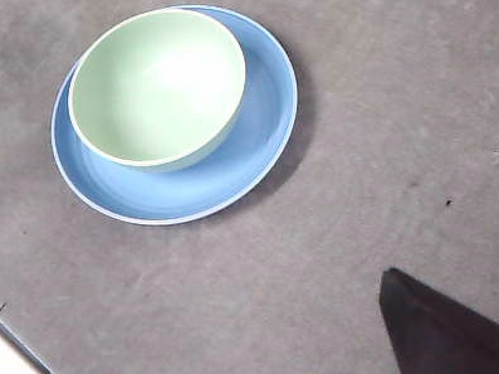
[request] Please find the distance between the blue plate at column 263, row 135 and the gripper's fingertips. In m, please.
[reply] ~0.323 m
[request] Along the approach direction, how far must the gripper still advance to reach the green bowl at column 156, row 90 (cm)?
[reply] ~35.9 cm
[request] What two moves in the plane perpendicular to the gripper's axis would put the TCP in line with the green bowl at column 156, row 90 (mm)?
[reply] left 13 mm and down 52 mm
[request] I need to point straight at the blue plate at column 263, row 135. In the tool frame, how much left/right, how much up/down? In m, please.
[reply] right 0.070 m and down 0.074 m
